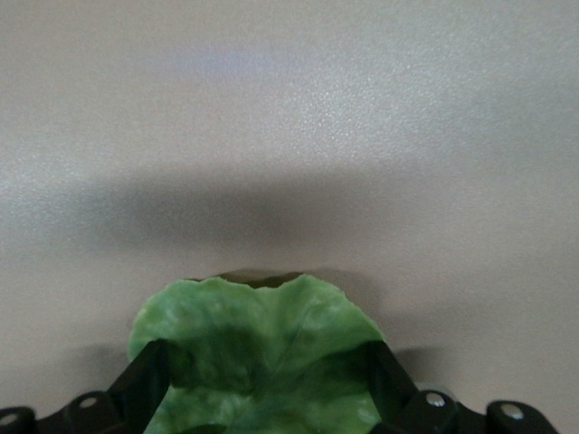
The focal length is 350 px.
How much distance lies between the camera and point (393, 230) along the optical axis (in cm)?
14.0

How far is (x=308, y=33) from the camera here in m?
0.128

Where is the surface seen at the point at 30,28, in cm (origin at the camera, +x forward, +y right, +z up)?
(13.0, -9.8, 7.1)

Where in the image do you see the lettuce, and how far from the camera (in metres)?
[257, 362], 0.136 metres

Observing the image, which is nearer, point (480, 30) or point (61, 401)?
point (480, 30)

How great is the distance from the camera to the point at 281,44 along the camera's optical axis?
5.08 inches

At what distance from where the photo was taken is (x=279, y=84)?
0.132m

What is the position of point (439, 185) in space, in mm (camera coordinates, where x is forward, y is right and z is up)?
(137, 58, 13)

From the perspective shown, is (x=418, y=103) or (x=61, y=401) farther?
(x=61, y=401)

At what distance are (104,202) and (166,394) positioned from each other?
0.082 m

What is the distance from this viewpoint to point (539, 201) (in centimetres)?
13.7

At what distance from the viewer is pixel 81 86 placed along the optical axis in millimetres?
133

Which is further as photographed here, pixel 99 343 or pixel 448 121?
pixel 99 343

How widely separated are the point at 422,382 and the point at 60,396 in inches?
6.39

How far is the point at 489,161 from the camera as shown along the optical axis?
0.135 metres

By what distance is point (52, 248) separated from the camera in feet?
0.478

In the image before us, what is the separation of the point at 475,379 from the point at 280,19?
16.7cm

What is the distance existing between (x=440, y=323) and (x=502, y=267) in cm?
3.4
